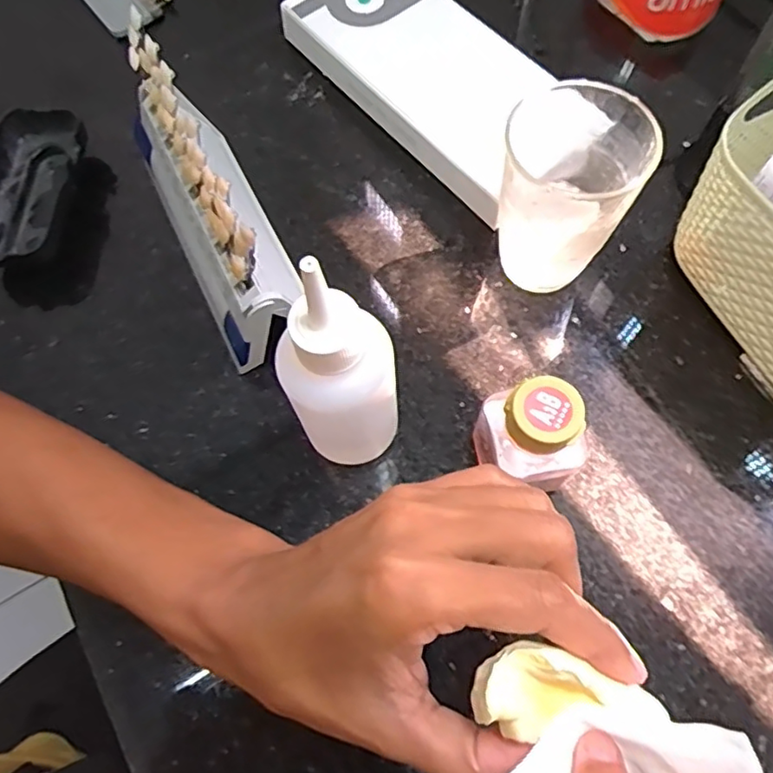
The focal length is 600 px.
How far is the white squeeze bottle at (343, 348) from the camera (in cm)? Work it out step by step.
Edge pixels: (298, 263), (391, 444)
Physical size ≈ 8.6 cm
Apparent size = √((391 - 298)² + (444 - 263)²) = 203 px
Distance = focal length × physical size / apparent size = 600 × 8.6 / 203 = 25.4 cm
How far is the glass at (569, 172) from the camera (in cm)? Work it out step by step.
Edge pixels: (563, 80), (563, 288)
Physical size ≈ 10.6 cm
Apparent size = 288 - 80 = 208 px
Distance = focal length × physical size / apparent size = 600 × 10.6 / 208 = 30.6 cm
